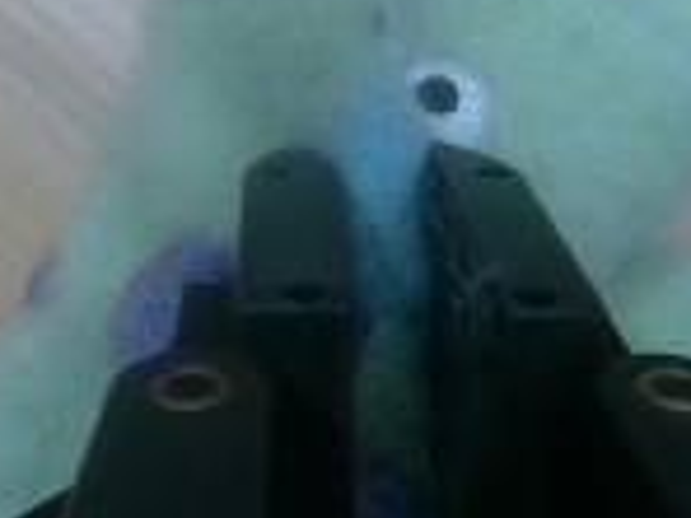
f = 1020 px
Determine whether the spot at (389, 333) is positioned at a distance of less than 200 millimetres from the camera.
Yes
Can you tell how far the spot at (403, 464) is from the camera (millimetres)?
87
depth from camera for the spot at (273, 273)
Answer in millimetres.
77
